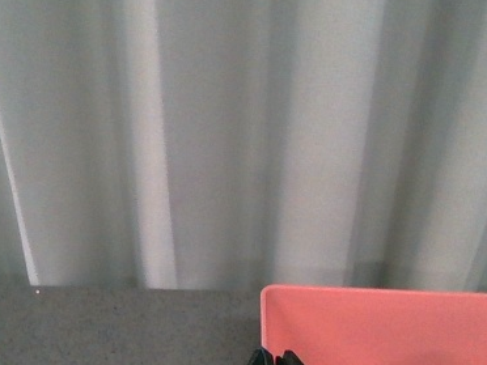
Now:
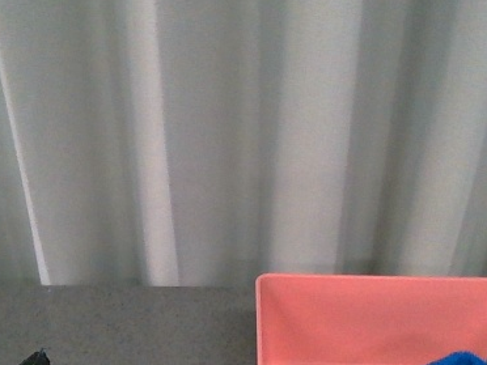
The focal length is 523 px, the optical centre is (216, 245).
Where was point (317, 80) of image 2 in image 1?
[332, 70]
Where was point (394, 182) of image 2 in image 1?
[412, 182]
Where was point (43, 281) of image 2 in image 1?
[32, 281]
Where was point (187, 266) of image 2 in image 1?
[186, 267]
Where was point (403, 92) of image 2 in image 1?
[426, 84]
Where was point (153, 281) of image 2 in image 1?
[149, 283]
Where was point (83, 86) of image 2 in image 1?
[74, 72]
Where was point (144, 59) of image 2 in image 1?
[141, 43]
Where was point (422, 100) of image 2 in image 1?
[446, 93]
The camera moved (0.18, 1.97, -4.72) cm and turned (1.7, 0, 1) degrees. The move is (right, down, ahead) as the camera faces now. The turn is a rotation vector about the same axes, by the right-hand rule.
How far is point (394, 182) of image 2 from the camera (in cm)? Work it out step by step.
In image 1: (412, 182)
Lens distortion: small
Without the rotation = (412, 182) rotated by (-1.7, 0, -1) degrees = (410, 194)
Shift in x = 410 - 394 = 16 px
Pixels from centre = 410 - 216 = 194 px
Depth = (focal length · move right - pixels from centre · move ahead) / shift = (523 · 0.18 - 194 · (-4.72)) / 16 = (94.14 - (-915.68)) / 16 = 1009.82 / 16 = 63.1 cm
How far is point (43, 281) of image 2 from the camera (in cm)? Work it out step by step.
In image 1: (32, 281)
Lens distortion: small
Without the rotation = (32, 281) rotated by (-1.7, 0, -1) degrees = (32, 300)
Shift in y = 300 - 281 = 19 px
Pixels from centre = 300 - 245 = 55 px
Depth = (focal length · move down - pixels from centre · move ahead) / shift = (523 · 1.97 - 55 · (-4.72)) / 19 = (1030.31 - (-259.6)) / 19 = 1289.91 / 19 = 67.9 cm
